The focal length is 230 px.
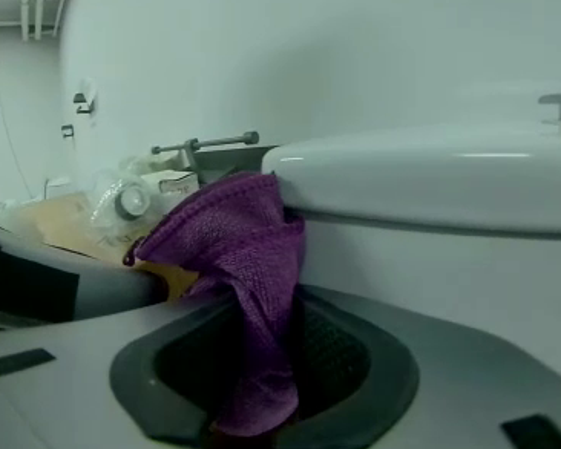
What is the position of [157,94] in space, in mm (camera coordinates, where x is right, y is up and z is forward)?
(-345, 345, 520)

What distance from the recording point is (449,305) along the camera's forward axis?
0.077m

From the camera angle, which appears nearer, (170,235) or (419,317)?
(419,317)

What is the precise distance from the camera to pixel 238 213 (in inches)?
3.98

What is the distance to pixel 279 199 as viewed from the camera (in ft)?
0.331

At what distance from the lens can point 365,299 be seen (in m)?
0.093

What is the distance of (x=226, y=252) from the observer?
9.9 centimetres

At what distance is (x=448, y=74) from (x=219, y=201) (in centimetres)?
26.7

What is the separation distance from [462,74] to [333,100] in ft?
0.522

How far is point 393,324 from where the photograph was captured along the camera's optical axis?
0.072 m

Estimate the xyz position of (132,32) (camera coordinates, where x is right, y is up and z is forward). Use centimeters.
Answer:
(-49.9, 60.5, 51.0)

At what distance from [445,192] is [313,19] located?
31.7 cm

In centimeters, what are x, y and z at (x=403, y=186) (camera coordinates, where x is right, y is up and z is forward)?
(4.0, 1.1, 6.9)

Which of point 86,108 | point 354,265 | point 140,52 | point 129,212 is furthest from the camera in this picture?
point 86,108

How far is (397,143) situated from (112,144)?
1.180 m

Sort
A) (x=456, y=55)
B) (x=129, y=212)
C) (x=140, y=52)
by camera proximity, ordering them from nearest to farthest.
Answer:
(x=456, y=55)
(x=129, y=212)
(x=140, y=52)

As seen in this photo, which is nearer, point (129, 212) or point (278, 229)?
point (278, 229)

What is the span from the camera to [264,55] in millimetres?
300

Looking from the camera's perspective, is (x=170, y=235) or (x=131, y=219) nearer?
(x=170, y=235)

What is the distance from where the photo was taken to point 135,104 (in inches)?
24.21

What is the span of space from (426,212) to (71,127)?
8.788ft

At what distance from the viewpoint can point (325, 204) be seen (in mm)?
89

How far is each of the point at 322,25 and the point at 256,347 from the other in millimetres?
348
